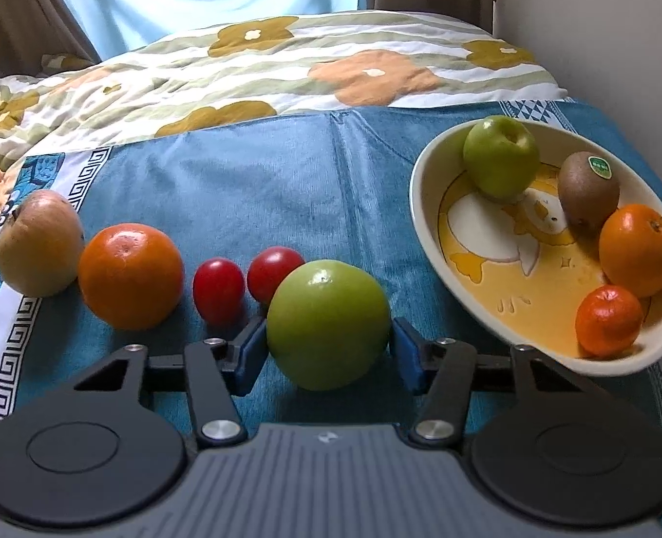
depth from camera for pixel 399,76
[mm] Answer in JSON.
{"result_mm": 725}
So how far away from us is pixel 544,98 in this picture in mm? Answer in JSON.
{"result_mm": 618}
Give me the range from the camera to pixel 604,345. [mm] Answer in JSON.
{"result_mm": 140}
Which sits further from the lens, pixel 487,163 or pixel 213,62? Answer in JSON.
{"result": "pixel 213,62"}
